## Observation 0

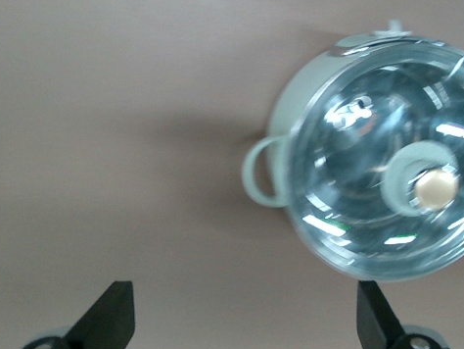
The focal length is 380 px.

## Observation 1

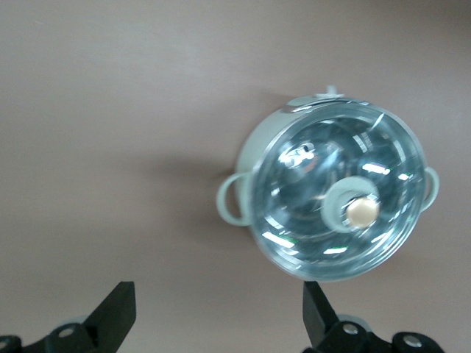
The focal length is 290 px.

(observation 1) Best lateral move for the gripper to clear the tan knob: left.
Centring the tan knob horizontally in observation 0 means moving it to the left.
